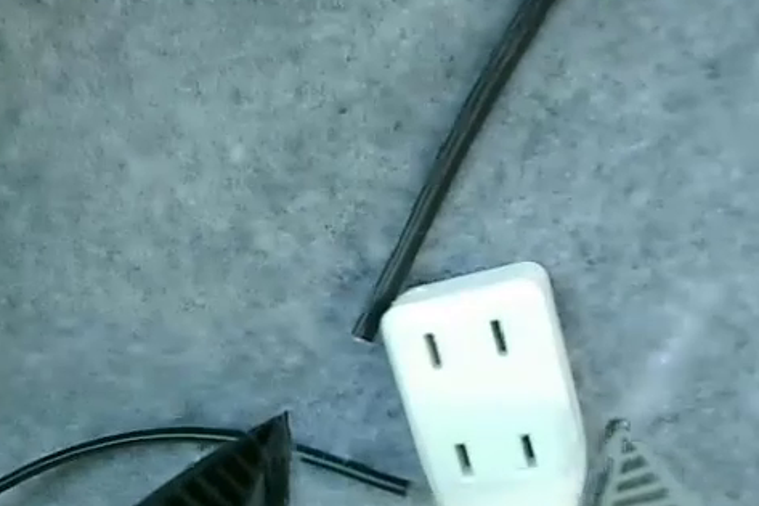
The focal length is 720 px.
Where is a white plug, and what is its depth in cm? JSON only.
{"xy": [474, 342], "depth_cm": 13.3}
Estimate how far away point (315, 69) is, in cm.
14.5
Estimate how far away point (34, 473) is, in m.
0.186
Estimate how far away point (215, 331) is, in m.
0.167
